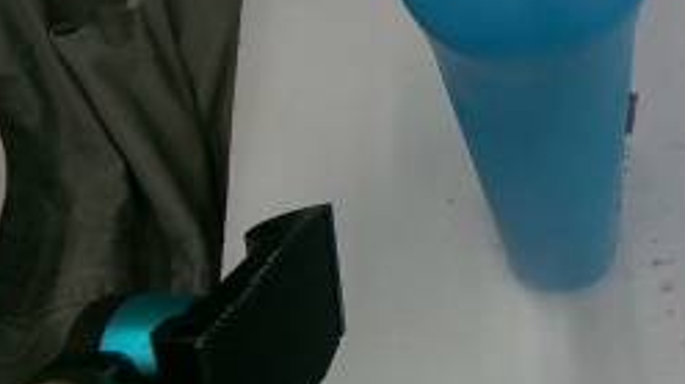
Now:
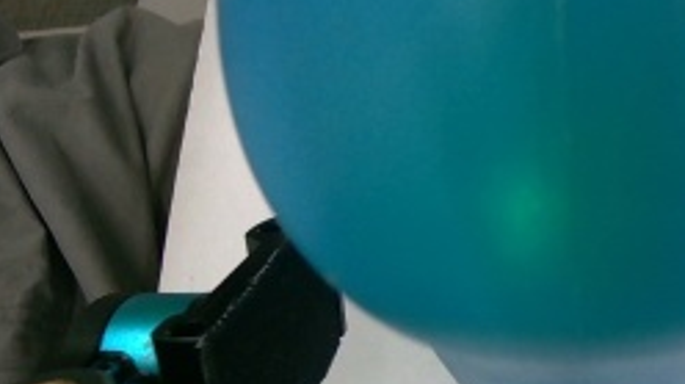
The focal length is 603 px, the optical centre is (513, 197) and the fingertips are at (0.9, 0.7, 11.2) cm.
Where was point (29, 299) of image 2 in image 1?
[119, 214]
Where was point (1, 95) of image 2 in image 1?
[85, 53]
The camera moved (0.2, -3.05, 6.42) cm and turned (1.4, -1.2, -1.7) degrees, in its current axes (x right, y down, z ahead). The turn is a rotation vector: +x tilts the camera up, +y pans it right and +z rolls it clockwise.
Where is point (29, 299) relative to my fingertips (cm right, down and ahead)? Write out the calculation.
Match in image 1: (119, 214)
Lens distortion: small
Without the rotation = (119, 214) rotated by (-1.4, 1.2, 1.7) degrees = (136, 217)
Shift in x = 136 - 29 = 107 px
Pixels from centre = 136 - 513 = -377 px
Depth = (focal length * move right - pixels from centre * move ahead) / shift = (603 * 0.2 - (-377) * 6.42) / 107 = (120.6 - (-2420.34)) / 107 = 2540.94 / 107 = 23.7 cm
Right of the camera ≈ -19.3 cm
Down from the camera ≈ 4.1 cm
From the fingertips = (right, down, depth) - fingertips = (-19.3, 4.1, 23.7) - (0.9, 0.7, 11.2) = (-20.2, 3.4, 12.5) cm
Is that point where the fingertips would close? no
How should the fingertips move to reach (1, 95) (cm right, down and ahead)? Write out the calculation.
Match in image 1: (85, 53)
Lens distortion: small
Without the rotation = (85, 53) rotated by (-1.4, 1.2, 1.7) degrees = (110, 58)
Shift in x = 110 - 1 = 109 px
Pixels from centre = 110 - 513 = -403 px
Depth = (focal length * move right - pixels from centre * move ahead) / shift = (603 * 0.2 - (-403) * 6.42) / 109 = (120.6 - (-2587.26)) / 109 = 2707.86 / 109 = 24.8 cm
Right of the camera ≈ -21.3 cm
Down from the camera ≈ -4.3 cm
From the fingertips = (right, down, depth) - fingertips = (-21.3, -4.3, 24.8) - (0.9, 0.7, 11.2) = (-22.2, -5.0, 13.6) cm
Is that point where the fingertips would close? no
